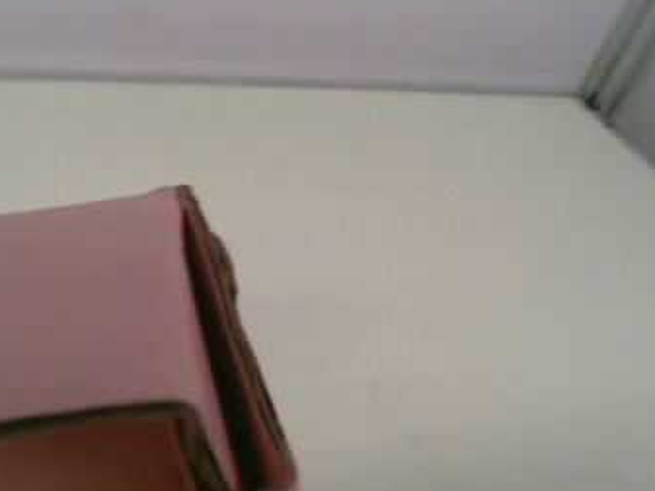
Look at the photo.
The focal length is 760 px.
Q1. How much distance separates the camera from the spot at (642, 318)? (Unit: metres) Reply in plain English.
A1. In this image, the depth of the spot at (642, 318) is roughly 0.456 m.

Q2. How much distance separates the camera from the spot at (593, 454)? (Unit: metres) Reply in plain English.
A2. In this image, the depth of the spot at (593, 454) is roughly 0.355 m.

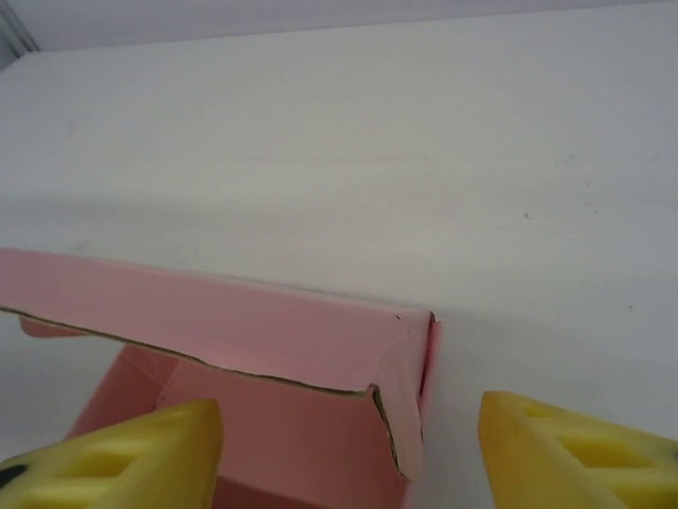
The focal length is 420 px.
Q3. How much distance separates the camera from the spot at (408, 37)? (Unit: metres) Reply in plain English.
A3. In this image, the depth of the spot at (408, 37) is roughly 0.467 m.

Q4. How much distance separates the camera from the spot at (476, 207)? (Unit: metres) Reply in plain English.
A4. In this image, the depth of the spot at (476, 207) is roughly 0.290 m.

